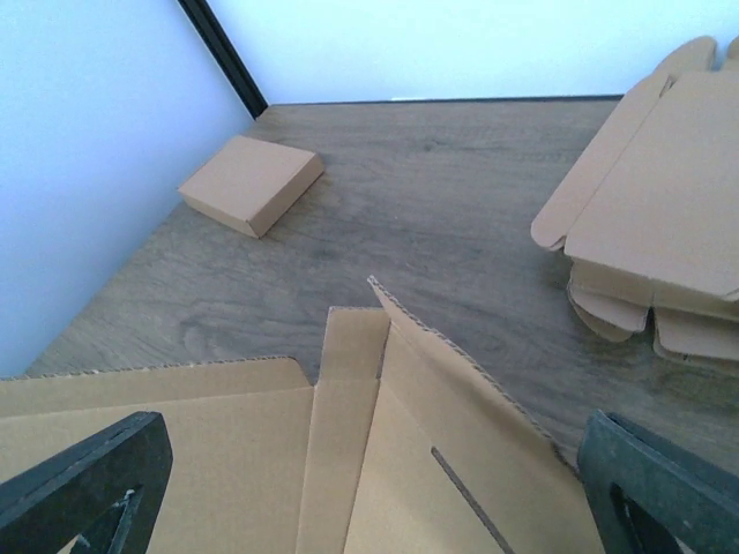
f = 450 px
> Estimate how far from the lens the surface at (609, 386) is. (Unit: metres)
0.318m.
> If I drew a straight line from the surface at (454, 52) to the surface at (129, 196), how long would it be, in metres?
0.543m.
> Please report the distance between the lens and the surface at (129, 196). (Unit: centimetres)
72.5cm.
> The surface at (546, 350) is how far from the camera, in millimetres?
352mm.
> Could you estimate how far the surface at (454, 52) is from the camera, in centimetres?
59.2cm.
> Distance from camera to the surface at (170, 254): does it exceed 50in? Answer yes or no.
No.
